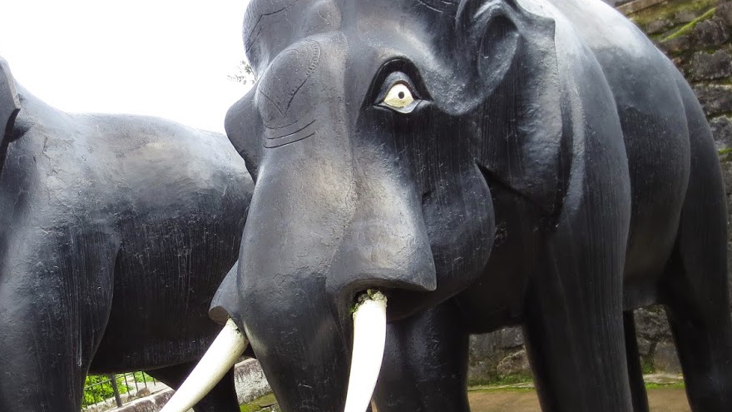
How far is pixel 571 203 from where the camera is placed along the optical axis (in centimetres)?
252

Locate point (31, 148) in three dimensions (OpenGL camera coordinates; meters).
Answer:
(-1.41, 0.24, -3.87)

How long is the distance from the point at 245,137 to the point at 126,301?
2.05 meters

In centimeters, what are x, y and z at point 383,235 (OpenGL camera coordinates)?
(4, -6, -191)

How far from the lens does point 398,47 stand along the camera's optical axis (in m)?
2.24

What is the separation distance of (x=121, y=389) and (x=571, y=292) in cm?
806

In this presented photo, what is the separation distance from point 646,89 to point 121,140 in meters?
2.28

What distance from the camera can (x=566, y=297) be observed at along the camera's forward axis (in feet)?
8.38

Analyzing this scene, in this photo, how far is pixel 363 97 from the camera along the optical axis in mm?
2124

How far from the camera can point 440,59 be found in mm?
2333

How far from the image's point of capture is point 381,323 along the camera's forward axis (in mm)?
1841

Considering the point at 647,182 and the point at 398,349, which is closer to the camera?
the point at 398,349

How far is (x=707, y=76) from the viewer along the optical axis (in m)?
5.67

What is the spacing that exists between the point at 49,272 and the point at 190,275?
0.82 m

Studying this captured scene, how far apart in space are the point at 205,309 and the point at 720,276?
2287 millimetres

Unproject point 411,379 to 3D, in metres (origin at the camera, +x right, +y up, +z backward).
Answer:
(0.12, -0.48, -2.58)

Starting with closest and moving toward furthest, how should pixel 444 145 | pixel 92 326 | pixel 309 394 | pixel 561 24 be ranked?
pixel 309 394 < pixel 444 145 < pixel 561 24 < pixel 92 326

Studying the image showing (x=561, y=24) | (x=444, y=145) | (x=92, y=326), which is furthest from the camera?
(x=92, y=326)

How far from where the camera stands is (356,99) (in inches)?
83.8

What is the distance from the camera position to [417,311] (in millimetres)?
2072

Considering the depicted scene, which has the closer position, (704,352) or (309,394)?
(309,394)

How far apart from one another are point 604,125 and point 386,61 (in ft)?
2.67

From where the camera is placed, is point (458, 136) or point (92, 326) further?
point (92, 326)
